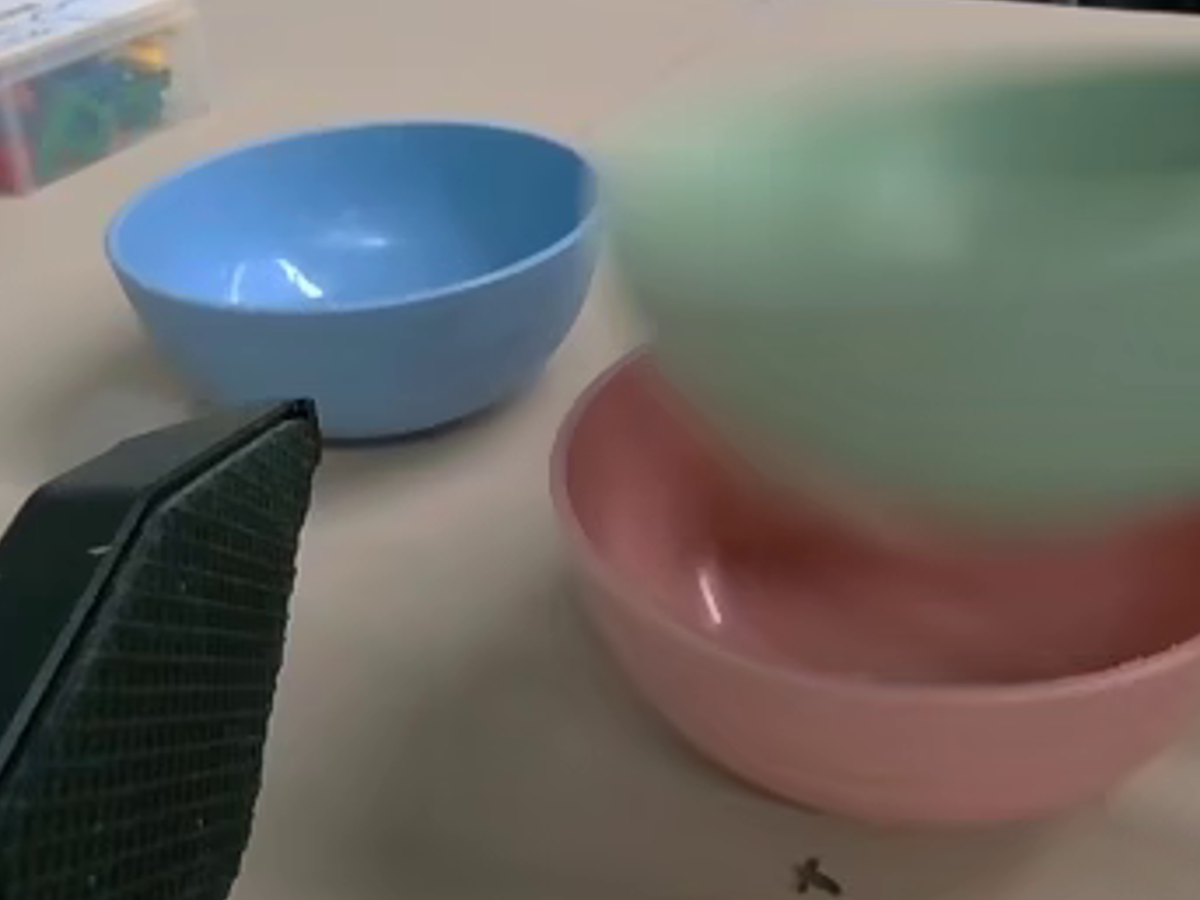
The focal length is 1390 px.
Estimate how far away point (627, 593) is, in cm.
22.4
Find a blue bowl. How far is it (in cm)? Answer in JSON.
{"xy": [390, 271], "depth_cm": 44.2}
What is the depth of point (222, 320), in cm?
34.8
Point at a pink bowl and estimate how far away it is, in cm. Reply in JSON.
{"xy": [739, 579], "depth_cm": 29.6}
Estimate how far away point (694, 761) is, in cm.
25.7
